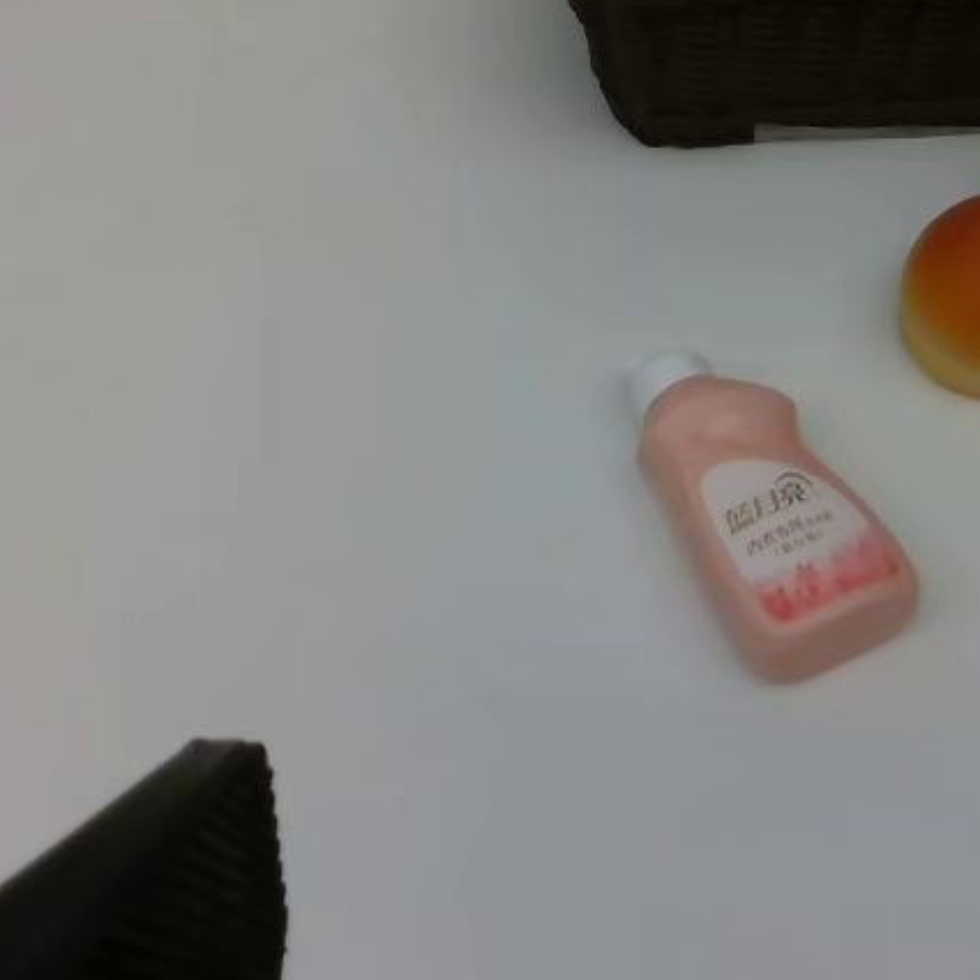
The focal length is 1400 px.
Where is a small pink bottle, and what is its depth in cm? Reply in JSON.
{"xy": [773, 556], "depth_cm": 40.5}
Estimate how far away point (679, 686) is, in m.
0.416
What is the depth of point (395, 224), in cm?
52.3
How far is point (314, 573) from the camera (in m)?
0.438
